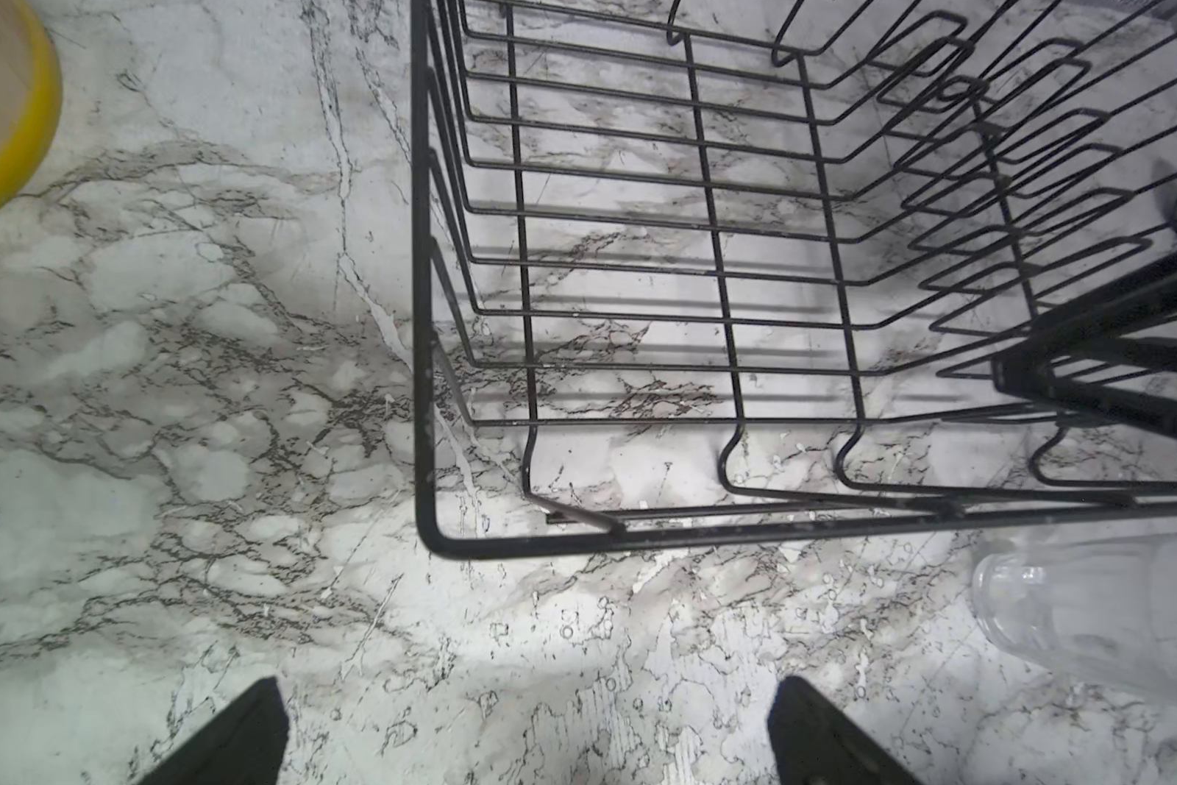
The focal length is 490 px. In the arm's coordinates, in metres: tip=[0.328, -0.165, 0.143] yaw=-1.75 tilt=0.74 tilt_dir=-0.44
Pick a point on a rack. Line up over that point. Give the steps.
Rack: at (746, 238)
Where the gripper would land: (450, 618)
Gap right in the picture ≈ 0.168 m
Gap up in the picture ≈ 0.198 m
Picture right, in the arm's axes = (cos(yaw), sin(yaw)) = (cos(-1.75), sin(-1.75)) = (-0.178, -0.984)
Picture up, in the arm's axes = (-sin(yaw), cos(yaw)) = (0.984, -0.178)
Move = gap right * picture right + gap up * picture up = 0.168 * (-0.178, -0.984) + 0.198 * (0.984, -0.178) = (0.165, -0.201) m
Target = tip + move = (0.328, -0.165) + (0.165, -0.201) = (0.493, -0.366) m
Length of the move = sqrt(0.165^2 + (-0.201)^2) = 0.260 m
Already lined up (within 0.02 m)? 0.260 >= 0.02, so no
